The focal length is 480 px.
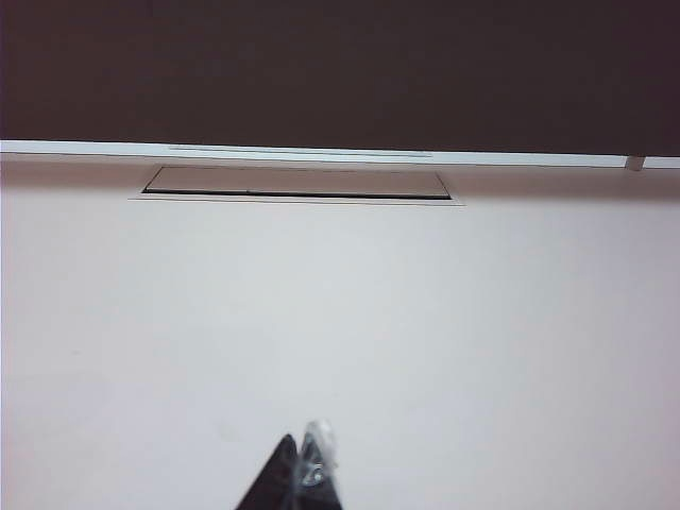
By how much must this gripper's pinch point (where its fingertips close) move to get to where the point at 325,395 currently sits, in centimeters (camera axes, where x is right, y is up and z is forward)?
(-0.4, -5.3, 21.1)

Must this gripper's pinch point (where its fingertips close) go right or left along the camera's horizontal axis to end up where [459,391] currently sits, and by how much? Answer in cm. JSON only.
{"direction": "right", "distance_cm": 8.3}

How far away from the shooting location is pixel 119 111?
63.4 cm

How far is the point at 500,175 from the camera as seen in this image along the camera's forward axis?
67.7 centimetres

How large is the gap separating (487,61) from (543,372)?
0.44 meters

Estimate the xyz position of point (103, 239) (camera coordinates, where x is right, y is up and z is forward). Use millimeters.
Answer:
(-234, 13, 469)

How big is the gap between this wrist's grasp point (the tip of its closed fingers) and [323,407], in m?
0.21

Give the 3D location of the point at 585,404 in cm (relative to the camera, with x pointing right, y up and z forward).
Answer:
(15.4, -9.7, 31.2)

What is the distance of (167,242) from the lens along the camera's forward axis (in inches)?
18.45

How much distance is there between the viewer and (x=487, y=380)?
1.068 feet

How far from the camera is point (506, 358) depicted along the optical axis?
346 mm

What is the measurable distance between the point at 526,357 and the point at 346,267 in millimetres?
173

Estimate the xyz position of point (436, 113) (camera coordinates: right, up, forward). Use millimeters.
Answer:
(123, 191, 660)

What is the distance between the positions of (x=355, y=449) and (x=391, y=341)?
0.10 m

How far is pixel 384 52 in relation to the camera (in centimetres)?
61.5

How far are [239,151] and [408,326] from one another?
1.396 ft

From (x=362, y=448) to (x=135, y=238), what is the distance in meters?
0.32

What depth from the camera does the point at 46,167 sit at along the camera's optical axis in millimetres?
624

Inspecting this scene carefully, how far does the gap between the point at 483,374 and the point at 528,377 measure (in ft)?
0.10

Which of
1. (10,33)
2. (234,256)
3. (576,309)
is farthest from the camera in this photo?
(10,33)

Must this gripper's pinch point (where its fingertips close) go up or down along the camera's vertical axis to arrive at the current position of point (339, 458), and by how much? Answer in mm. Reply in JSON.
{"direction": "down", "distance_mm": 76}

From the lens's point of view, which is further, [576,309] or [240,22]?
[240,22]

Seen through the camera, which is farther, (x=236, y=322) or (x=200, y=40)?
(x=200, y=40)

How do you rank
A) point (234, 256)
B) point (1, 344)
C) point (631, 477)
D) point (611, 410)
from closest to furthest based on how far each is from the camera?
point (631, 477), point (611, 410), point (1, 344), point (234, 256)

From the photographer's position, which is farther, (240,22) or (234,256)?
(240,22)

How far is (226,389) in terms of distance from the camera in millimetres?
308

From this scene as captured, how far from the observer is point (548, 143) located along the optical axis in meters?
0.69
